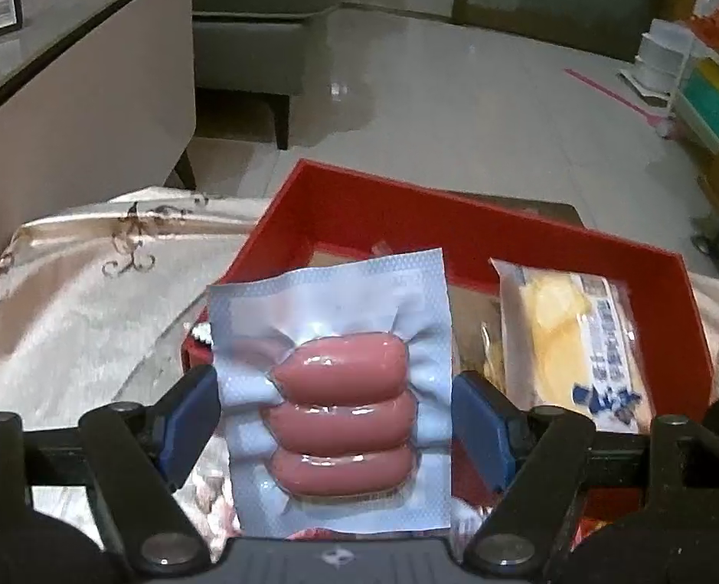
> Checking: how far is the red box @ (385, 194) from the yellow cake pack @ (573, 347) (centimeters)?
Approx. 15.8 centimeters
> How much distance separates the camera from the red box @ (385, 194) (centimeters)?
Approx. 37.6 centimeters
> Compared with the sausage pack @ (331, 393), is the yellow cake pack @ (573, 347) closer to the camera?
No
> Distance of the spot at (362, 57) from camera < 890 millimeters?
No
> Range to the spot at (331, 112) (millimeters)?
Approx. 1126 millimeters
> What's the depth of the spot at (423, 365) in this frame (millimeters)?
Approx. 152 millimeters
